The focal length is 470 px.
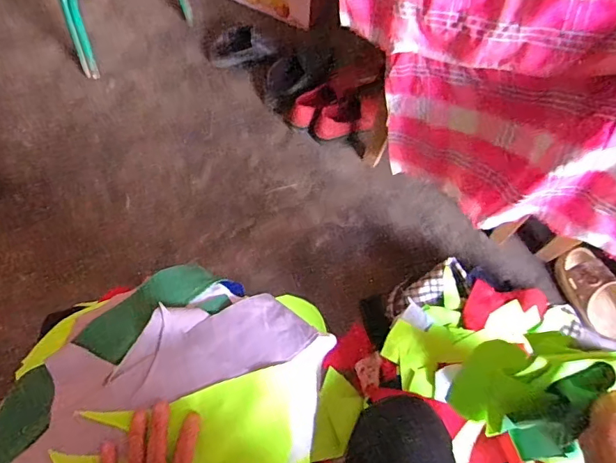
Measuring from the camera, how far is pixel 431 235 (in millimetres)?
1139

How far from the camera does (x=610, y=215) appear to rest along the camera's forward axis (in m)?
0.737

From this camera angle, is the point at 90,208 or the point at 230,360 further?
the point at 90,208

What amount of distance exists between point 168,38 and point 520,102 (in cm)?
96.0

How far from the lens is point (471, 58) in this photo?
0.776 meters

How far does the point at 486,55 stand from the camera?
2.477ft

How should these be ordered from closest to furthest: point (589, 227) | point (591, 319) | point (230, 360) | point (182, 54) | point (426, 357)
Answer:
1. point (230, 360)
2. point (589, 227)
3. point (426, 357)
4. point (591, 319)
5. point (182, 54)

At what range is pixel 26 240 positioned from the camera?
1014mm

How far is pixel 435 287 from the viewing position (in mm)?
948

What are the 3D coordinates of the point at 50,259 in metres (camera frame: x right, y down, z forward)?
(-0.564, 0.062, 1.011)

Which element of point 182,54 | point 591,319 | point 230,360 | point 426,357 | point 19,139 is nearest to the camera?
point 230,360

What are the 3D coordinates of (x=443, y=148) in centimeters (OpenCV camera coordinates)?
(27.0, -16.7, 95.4)

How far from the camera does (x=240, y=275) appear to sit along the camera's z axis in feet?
3.489

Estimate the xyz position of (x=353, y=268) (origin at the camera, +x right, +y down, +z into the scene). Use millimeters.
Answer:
(102, 82, 1072)

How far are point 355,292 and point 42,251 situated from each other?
0.698 meters

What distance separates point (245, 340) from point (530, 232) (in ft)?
2.679

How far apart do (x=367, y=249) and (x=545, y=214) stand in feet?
1.217

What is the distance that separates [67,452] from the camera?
45.2 cm

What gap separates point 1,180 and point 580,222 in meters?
1.196

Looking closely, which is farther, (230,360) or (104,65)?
(104,65)

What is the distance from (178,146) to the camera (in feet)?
3.802

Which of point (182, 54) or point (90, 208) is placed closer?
point (90, 208)

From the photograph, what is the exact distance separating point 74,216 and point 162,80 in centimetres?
43.6
